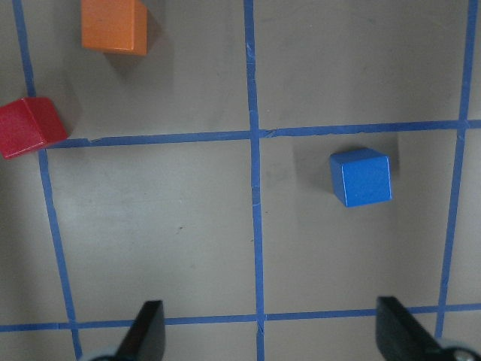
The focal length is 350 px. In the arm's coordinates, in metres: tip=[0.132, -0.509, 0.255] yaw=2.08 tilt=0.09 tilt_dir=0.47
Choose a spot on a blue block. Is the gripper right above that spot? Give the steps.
Blue block: at (359, 172)
Where the gripper would land: (253, 190)
Gap right in the picture ≈ 0.107 m
Gap up in the picture ≈ 0.028 m
Picture right, in the arm's axes = (cos(yaw), sin(yaw)) = (cos(2.08), sin(2.08)) = (-0.487, 0.873)
Picture up, in the arm's axes = (-sin(yaw), cos(yaw)) = (-0.873, -0.487)
Move = gap right × picture right + gap up × picture up = 0.107 × (-0.487, 0.873) + 0.028 × (-0.873, -0.487) = (-0.077, 0.080) m
New position = tip + move = (0.132, -0.509) + (-0.077, 0.080) = (0.055, -0.429) m
Length of the move = √((-0.077)² + 0.080²) = 0.111 m
Lined up (within 0.02 m)? 0.111 ≥ 0.02, so no
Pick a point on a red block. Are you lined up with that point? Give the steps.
Red block: at (31, 124)
Where the gripper would land: (253, 190)
Gap right in the picture ≈ -0.222 m
Gap up in the picture ≈ 0.083 m
Picture right, in the arm's axes = (cos(yaw), sin(yaw)) = (cos(2.08), sin(2.08)) = (-0.487, 0.873)
Picture up, in the arm's axes = (-sin(yaw), cos(yaw)) = (-0.873, -0.487)
Move = gap right × picture right + gap up × picture up = -0.222 × (-0.487, 0.873) + 0.083 × (-0.873, -0.487) = (0.036, -0.234) m
New position = tip + move = (0.132, -0.509) + (0.036, -0.234) = (0.168, -0.743) m
Length of the move = √(0.036² + (-0.234)²) = 0.237 m
Lined up (within 0.02 m)? 0.237 ≥ 0.02, so no
